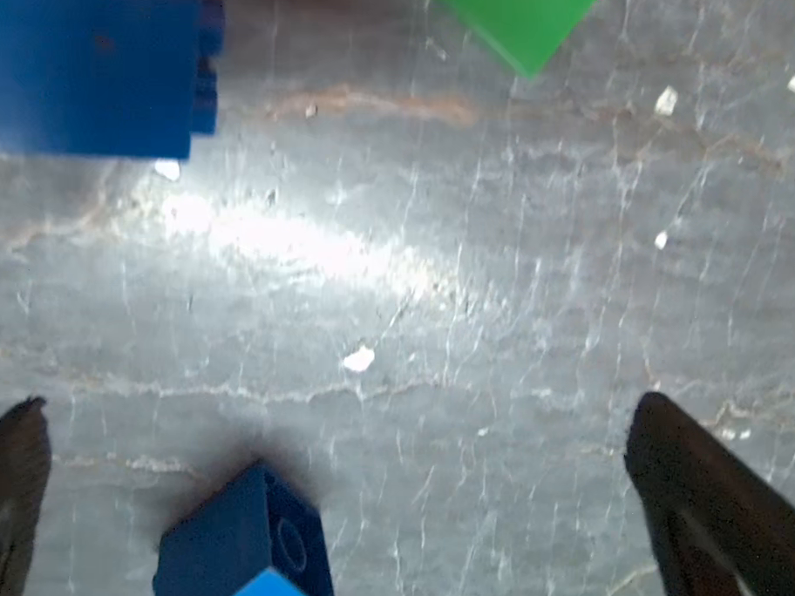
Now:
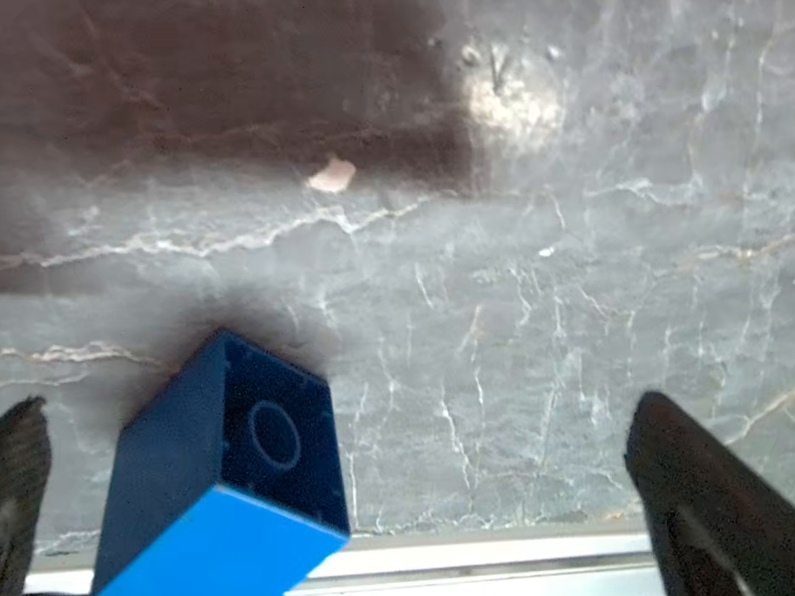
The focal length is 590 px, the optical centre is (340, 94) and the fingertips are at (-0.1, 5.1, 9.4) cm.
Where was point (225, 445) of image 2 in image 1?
[271, 542]
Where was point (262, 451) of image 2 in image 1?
[287, 554]
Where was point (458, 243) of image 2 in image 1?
[427, 417]
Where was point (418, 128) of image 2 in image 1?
[418, 336]
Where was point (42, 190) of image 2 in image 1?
[179, 342]
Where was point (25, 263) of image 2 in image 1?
[149, 391]
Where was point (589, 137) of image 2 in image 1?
[518, 356]
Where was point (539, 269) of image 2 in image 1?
[476, 444]
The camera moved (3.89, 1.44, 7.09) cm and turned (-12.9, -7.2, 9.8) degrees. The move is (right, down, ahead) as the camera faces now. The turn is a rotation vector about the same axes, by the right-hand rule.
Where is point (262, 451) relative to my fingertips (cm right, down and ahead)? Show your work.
Match in image 1: (287, 554)
Lens distortion: small
With the camera's turn undone = (287, 554) rotated by (12.9, 7.2, -9.8) degrees = (422, 367)
Parallax in x = 422 − 262 = 160 px
Pixels from centre = 422 − 340 = 82 px
Depth = (focal length × move right − pixels from centre × move ahead) / parallax = (590 × 3.89 − 82 × 7.09) / 160 = (2295.1 − 581.38) / 160 = 1713.72 / 160 = 10.7 cm
Right of the camera ≈ -1.4 cm
Down from the camera ≈ 6.0 cm
From the fingertips = (right, down, depth) − fingertips = (-1.4, 6.0, 10.7) − (-0.1, 5.1, 9.4) = (-1.3, 0.9, 1.3) cm
Between the fingers? maybe
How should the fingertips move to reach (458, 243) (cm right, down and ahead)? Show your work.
Match in image 1: (427, 417)
Lens distortion: small
With the camera's turn undone = (427, 417) rotated by (12.9, 7.2, -9.8) degrees = (534, 245)
Parallax in x = 534 − 458 = 76 px
Pixels from centre = 534 − 340 = 194 px
Depth = (focal length × move right − pixels from centre × move ahead) / parallax = (590 × 3.89 − 194 × 7.09) / 76 = (2295.1 − 1375.46) / 76 = 919.64 / 76 = 12.1 cm
Right of the camera ≈ 2.4 cm
Down from the camera ≈ 2.9 cm
From the fingertips = (right, down, depth) − fingertips = (2.4, 2.9, 12.1) − (-0.1, 5.1, 9.4) = (2.5, -2.2, 2.7) cm
Between the fingers? no
